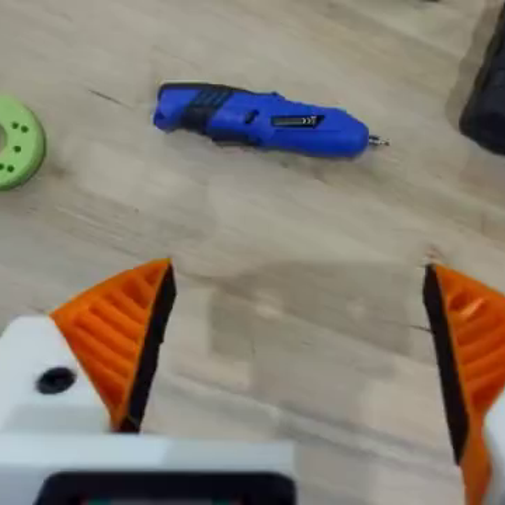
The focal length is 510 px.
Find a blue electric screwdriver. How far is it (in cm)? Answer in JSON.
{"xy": [240, 117], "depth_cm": 47.3}
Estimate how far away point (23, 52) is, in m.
0.49
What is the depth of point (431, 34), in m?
0.55
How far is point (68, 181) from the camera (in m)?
0.49
